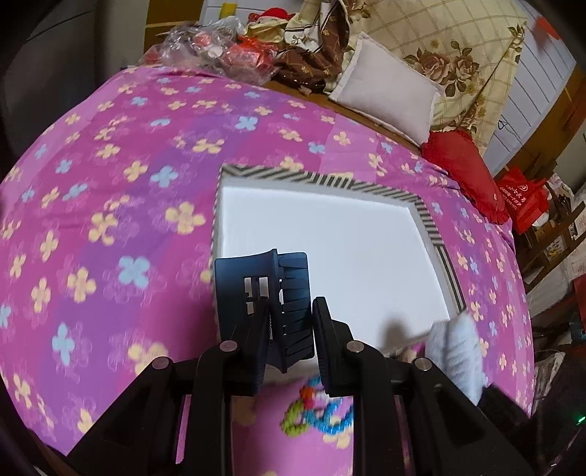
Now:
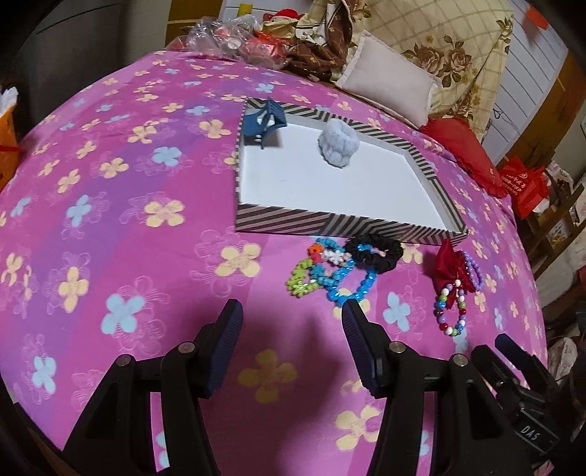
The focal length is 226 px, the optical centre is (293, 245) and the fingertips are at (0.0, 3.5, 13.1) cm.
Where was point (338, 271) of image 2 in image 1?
[328, 410]
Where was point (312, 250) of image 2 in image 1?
[302, 393]
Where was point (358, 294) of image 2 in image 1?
[346, 423]
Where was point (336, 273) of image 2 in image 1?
[326, 413]
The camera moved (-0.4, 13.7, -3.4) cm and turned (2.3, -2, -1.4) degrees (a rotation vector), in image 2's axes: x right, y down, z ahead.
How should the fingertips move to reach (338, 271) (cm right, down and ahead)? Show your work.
Match in image 1: (328, 410)
Lens distortion: too large to triangulate
Depth ≈ 19.8 cm
Right of the camera ≈ 4.1 cm
Down from the camera ≈ 2.3 cm
From the fingertips = (right, down, depth) − fingertips = (4.1, 2.3, 19.8) − (0.0, 3.5, 13.1) = (4.1, -1.2, 6.7) cm
Between the fingers? no
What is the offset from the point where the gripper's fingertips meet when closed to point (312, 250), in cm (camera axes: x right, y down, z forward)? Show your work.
Match in image 1: (302, 393)
Lens distortion: too large to triangulate
Depth ≈ 19.9 cm
Right of the camera = (x − centre x) × depth / focal length = (312 − 293) × 19.9 / 226 = 1.7 cm
Down from the camera = (y − centre y) × depth / focal length = (250 − 245) × 19.9 / 226 = 0.4 cm
From the fingertips = (right, down, depth) − fingertips = (1.7, 0.4, 19.9) − (0.0, 3.5, 13.1) = (1.7, -3.1, 6.8) cm
Between the fingers? no
